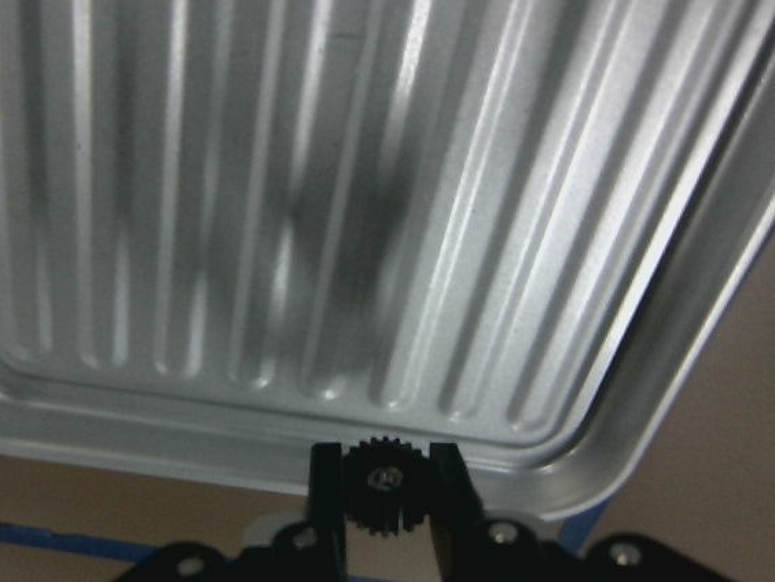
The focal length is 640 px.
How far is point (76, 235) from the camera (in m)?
0.160
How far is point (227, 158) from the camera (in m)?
0.150
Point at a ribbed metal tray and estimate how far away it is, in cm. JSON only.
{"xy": [254, 191], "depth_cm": 15.4}
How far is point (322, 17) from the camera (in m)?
0.135
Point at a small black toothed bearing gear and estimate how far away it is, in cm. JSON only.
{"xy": [385, 472], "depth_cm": 15.3}
